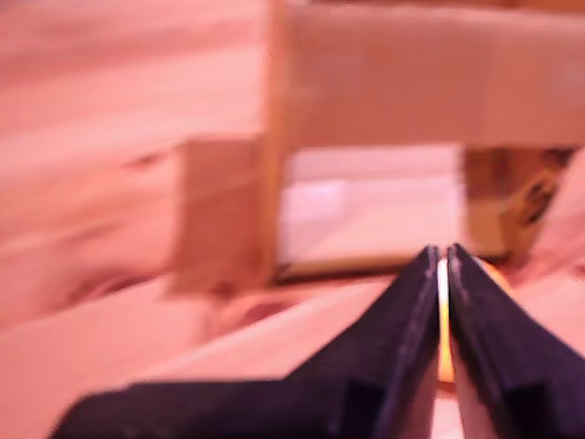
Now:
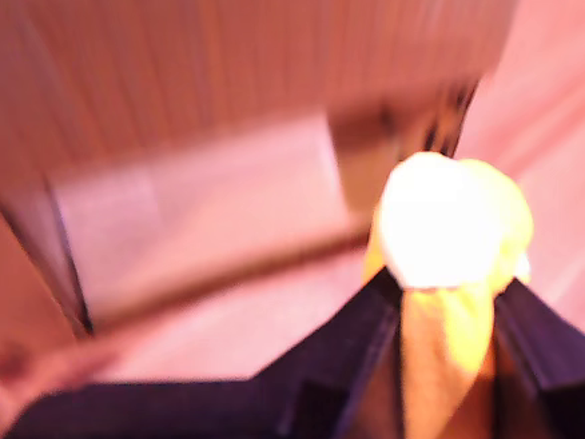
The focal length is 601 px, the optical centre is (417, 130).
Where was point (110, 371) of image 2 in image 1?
[286, 311]
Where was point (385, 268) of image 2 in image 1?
on the gripper
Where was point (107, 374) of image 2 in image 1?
[284, 312]
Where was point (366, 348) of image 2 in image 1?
on the gripper
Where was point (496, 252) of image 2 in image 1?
moved
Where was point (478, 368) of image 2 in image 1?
moved
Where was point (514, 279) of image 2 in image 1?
on the gripper
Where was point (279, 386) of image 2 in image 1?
on the gripper
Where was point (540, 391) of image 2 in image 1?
on the gripper
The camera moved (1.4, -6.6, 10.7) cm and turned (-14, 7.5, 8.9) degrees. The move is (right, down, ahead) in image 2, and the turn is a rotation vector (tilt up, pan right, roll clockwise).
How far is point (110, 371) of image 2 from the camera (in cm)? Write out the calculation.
In image 1: (286, 311)
Lens distortion: small
With the camera's turn undone = (286, 311) rotated by (14, -7.5, -8.9) degrees = (227, 186)
Disparity in y = 186 - 371 = -185 px
Pixels from centre = 186 - 130 = 56 px
Depth = (focal length · move down - pixels from centre · move ahead) / disparity = (601 · (-6.6) - 56 · 10.7) / (-185) = (-3966.6 - 599.2) / (-185) = -4565.8 / (-185) = 24.7 cm
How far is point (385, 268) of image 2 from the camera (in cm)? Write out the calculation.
In image 1: it moves with the camera, so can't triangulate
Depth by eye ≈ 11.5 cm
